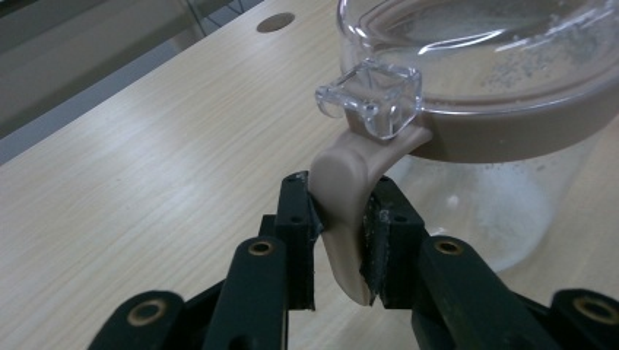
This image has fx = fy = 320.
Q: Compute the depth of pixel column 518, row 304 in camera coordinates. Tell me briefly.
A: 0.054 metres.
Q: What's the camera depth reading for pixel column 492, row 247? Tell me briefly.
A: Close to 0.118 metres.
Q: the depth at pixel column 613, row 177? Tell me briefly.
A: 0.147 metres, roughly.
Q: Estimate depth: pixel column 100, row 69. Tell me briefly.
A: 1.209 metres or so.
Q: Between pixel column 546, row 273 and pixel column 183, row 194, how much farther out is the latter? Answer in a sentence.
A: The gap is 0.088 metres.
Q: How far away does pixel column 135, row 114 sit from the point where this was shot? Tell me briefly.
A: Depth: 0.314 metres.
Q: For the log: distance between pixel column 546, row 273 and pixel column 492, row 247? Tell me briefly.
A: ~0.032 metres
